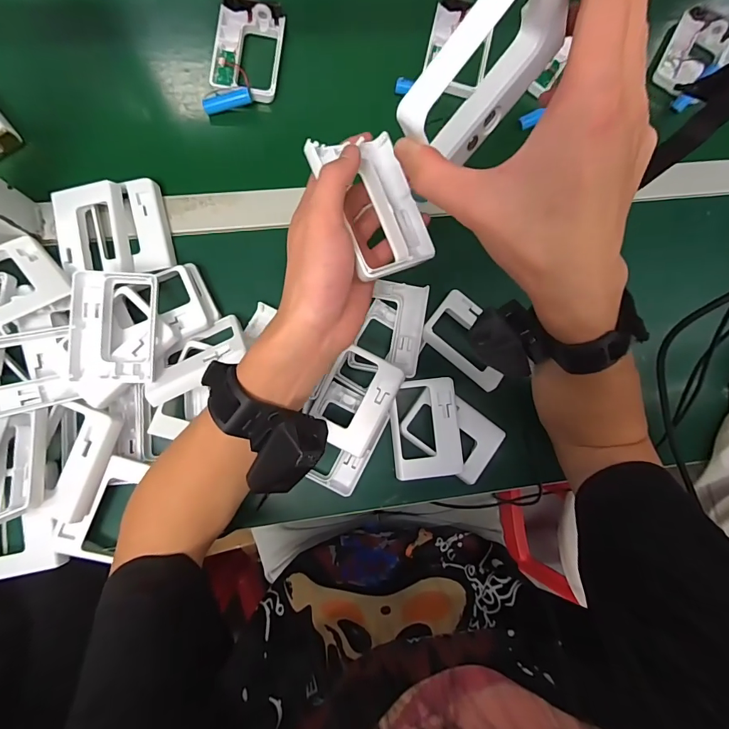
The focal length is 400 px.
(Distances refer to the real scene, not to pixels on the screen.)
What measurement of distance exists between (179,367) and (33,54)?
1.259 ft

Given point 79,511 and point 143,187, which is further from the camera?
point 143,187

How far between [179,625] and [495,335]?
0.29 metres

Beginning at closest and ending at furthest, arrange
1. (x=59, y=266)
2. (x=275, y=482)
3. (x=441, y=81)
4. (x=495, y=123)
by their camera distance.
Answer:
(x=441, y=81)
(x=495, y=123)
(x=275, y=482)
(x=59, y=266)

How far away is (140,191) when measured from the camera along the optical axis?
1.287ft

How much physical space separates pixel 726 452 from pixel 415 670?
15.06 inches

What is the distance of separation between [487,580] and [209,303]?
370mm

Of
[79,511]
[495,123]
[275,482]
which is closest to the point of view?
[495,123]

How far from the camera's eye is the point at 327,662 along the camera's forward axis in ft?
1.03

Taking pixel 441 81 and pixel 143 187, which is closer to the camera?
pixel 441 81

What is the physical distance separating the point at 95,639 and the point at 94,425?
165 mm

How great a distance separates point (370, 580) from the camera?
1.462 ft

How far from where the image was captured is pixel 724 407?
437mm

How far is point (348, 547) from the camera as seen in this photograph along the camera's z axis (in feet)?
1.55

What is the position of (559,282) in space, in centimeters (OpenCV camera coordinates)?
(9.7, -4.1, 19.8)

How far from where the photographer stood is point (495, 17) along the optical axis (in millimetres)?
164

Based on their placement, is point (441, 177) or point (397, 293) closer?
point (441, 177)

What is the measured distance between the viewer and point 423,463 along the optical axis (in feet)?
1.25

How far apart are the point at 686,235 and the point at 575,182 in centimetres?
45.9

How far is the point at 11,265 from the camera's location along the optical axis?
363 millimetres

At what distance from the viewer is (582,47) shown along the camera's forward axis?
157mm

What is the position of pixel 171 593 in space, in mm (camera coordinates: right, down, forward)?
(-135, 161, 280)

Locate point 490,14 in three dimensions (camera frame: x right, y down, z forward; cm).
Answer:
(5.2, -14.4, 16.4)
